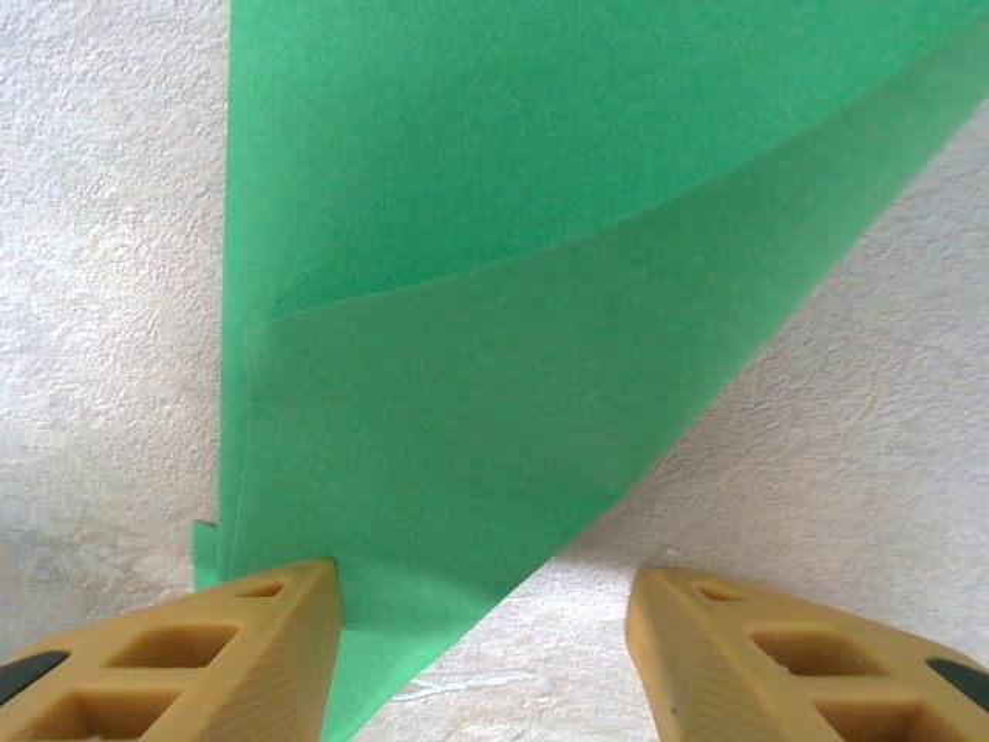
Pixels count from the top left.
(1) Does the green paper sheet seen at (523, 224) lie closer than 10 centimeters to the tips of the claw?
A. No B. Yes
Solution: B
